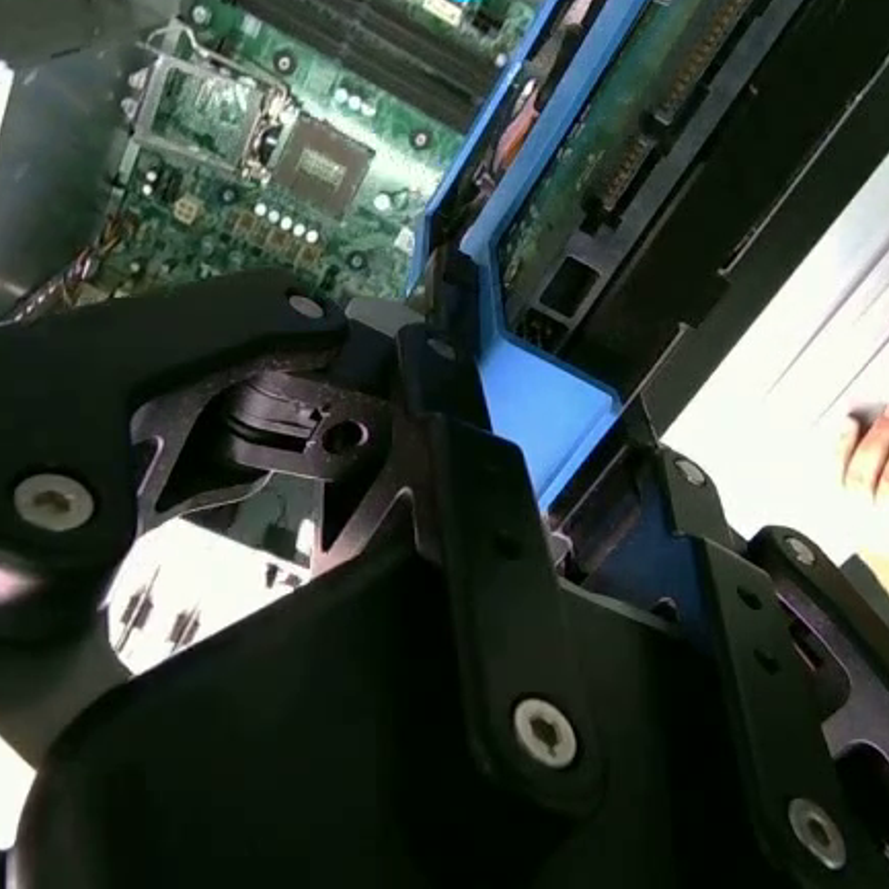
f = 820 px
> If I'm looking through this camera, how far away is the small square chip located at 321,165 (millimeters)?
417 millimeters
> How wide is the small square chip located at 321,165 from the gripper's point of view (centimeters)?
4.2 centimeters
